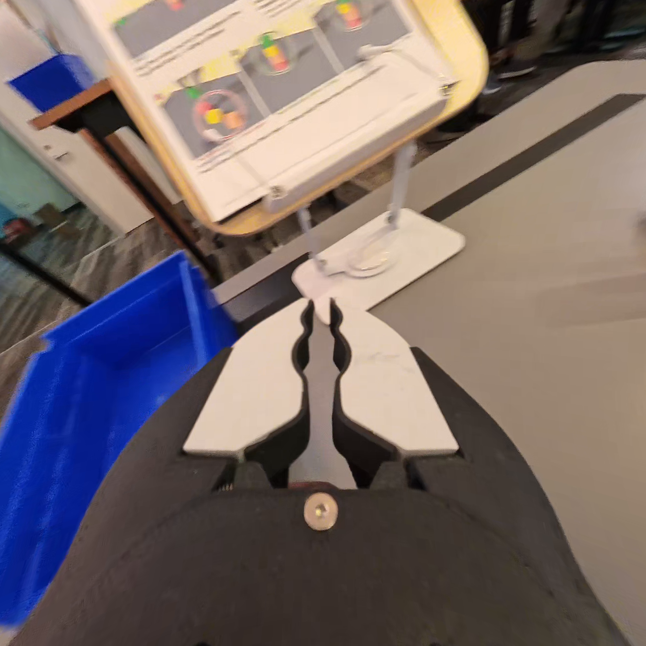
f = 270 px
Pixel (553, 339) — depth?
About 10.2 inches.

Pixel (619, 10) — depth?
About 90.7 inches.

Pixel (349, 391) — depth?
About 3.1 inches.

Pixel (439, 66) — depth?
About 10.9 inches.

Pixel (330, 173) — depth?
About 10.4 inches.

